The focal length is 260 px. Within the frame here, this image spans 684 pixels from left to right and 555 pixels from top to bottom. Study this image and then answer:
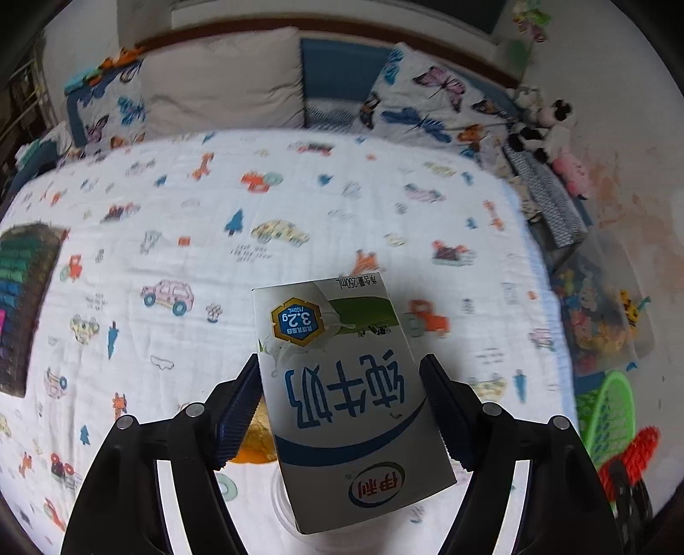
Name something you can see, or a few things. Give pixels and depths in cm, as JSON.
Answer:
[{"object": "milk carton", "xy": [342, 401], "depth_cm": 9.3}, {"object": "printed bedsheet", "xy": [299, 205], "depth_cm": 24.9}]

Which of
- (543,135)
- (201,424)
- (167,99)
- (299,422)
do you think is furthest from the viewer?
(543,135)

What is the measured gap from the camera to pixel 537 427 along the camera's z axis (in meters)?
0.063

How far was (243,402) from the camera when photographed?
0.277ft

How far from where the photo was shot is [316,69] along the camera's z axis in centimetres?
70.5

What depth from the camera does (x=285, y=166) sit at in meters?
0.274

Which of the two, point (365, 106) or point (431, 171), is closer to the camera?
point (431, 171)

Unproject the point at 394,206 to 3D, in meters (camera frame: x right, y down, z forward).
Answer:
(0.057, -0.090, 0.270)

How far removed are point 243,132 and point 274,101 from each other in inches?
22.43

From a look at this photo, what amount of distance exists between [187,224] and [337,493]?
9.78 inches

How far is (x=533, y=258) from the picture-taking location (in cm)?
28.0

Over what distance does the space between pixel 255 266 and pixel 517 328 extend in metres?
0.261

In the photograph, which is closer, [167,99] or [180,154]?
[180,154]

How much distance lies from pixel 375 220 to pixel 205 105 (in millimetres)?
811

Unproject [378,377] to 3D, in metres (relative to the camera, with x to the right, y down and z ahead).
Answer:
(0.015, 0.034, 0.100)

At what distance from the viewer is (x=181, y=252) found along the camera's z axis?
20.4cm

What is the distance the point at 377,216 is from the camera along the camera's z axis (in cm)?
25.8

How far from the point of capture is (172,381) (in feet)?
0.515
